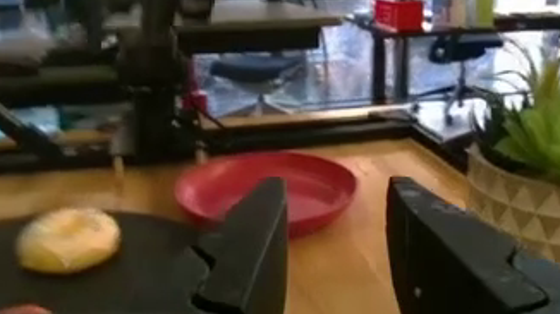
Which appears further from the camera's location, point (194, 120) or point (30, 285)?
point (194, 120)

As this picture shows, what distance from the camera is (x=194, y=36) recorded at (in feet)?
3.291

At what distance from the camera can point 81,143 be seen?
764 mm

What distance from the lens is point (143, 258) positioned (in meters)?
0.513

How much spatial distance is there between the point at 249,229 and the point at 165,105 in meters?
0.682

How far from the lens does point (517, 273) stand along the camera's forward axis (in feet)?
0.224

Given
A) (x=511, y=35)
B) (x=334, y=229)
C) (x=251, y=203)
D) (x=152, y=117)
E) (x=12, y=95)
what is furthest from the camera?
(x=511, y=35)

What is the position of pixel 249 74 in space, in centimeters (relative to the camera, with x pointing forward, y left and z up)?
(287.1, 15.5, 43.2)

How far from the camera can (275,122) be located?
0.862 meters

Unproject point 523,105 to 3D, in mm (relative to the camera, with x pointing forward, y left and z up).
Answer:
(379, -168, 36)

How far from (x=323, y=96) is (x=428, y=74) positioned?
698 mm

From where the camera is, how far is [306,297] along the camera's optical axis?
455 mm

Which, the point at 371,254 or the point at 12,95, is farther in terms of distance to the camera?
the point at 12,95

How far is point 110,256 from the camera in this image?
515 millimetres

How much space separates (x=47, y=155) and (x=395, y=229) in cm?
71.0

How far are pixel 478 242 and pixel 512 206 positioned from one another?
30.3 centimetres

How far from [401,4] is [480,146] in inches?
77.27

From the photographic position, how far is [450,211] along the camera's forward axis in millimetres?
88

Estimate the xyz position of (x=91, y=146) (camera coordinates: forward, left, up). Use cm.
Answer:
(75.4, 25.3, 1.5)

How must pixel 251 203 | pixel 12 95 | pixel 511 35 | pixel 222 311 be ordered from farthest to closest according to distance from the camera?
1. pixel 511 35
2. pixel 12 95
3. pixel 251 203
4. pixel 222 311

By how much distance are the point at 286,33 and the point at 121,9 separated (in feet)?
1.763

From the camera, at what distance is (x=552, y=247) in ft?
1.134
